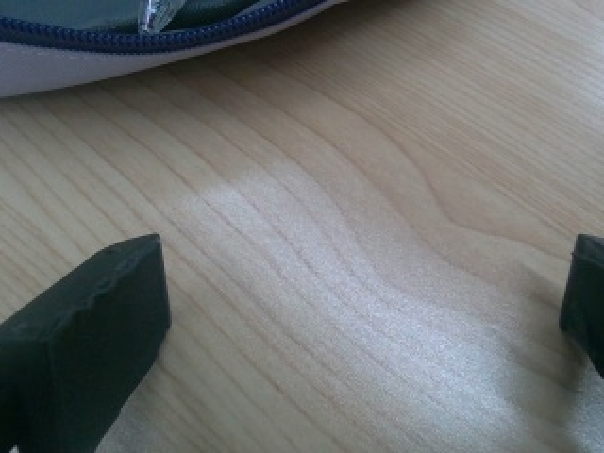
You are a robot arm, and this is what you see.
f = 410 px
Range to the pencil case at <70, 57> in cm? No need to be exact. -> 10
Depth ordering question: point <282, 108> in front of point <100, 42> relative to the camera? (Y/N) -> N
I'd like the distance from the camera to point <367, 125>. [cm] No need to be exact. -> 12
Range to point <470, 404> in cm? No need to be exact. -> 9
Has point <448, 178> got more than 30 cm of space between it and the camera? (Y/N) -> N
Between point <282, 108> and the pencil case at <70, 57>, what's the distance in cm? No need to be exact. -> 6
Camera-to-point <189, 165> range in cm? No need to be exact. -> 12
